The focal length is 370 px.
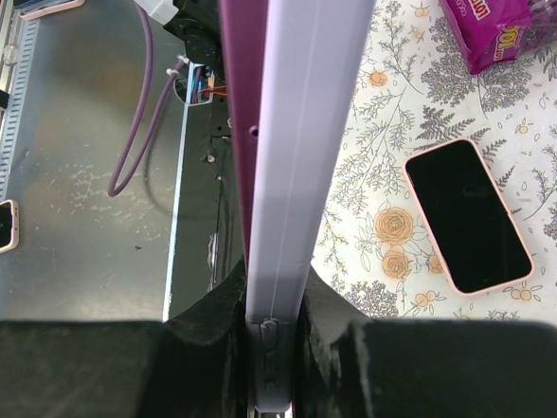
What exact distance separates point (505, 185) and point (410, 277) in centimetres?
13.0

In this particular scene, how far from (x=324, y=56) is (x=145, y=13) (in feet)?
2.141

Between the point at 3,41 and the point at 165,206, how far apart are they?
0.526m

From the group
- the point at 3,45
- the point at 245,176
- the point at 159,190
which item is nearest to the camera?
the point at 245,176

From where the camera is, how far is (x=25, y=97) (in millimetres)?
640

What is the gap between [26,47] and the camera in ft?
2.187

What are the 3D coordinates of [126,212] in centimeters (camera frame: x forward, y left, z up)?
(51.2, 21.1, -0.5)

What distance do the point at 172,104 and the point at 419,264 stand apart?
1.270 ft

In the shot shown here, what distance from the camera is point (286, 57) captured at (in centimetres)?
4.3

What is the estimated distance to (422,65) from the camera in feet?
1.376

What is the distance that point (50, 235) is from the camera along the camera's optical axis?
55.2 cm

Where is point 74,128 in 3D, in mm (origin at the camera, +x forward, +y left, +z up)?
(583, 324, 128)

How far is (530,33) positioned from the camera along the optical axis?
346 millimetres

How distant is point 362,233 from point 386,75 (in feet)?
0.615

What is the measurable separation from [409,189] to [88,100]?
50.5 cm

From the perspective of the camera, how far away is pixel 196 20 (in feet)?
1.183

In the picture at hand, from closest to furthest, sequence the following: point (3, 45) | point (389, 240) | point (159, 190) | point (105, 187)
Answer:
1. point (389, 240)
2. point (159, 190)
3. point (105, 187)
4. point (3, 45)

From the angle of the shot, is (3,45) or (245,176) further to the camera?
(3,45)

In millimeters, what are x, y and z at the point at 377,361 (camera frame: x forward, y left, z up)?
(32, -8, -13)

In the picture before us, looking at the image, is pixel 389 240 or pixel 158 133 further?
pixel 158 133

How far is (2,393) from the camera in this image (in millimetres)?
30

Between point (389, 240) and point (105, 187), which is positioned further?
point (105, 187)

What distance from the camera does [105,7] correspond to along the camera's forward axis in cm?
62.0
